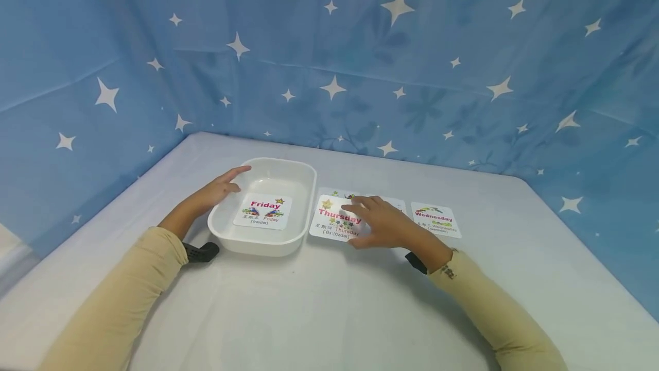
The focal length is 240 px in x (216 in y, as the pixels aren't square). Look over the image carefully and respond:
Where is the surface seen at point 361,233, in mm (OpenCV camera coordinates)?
(67, 97, 444)

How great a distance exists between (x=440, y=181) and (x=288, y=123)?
456 millimetres

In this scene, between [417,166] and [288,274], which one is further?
[417,166]

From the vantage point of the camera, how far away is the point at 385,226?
37.7cm

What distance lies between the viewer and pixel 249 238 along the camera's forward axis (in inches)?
16.87

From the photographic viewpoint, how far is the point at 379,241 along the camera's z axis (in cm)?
37.7

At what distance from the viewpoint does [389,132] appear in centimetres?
67.0

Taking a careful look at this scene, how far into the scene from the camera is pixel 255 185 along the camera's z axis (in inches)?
21.15

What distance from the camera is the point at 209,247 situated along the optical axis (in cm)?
39.0

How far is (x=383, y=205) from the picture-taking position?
41.9 cm

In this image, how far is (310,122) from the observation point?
66.5 centimetres

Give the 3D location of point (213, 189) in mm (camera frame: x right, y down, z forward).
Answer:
(-193, 8, 417)

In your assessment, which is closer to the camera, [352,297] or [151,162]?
[352,297]

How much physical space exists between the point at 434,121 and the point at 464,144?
12.7cm

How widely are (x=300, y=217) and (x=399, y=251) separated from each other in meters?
0.20

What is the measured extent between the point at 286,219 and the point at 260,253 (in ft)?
0.30

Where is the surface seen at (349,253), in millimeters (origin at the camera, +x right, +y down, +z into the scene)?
(44, 140, 447)

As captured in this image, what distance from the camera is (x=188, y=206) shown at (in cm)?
38.5

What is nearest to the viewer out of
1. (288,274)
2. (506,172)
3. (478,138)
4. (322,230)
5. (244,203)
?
(288,274)

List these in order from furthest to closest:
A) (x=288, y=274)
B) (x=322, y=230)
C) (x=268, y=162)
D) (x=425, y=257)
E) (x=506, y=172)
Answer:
1. (x=506, y=172)
2. (x=268, y=162)
3. (x=322, y=230)
4. (x=288, y=274)
5. (x=425, y=257)

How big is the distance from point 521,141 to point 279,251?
2.305ft

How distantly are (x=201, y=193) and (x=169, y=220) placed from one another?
65 mm
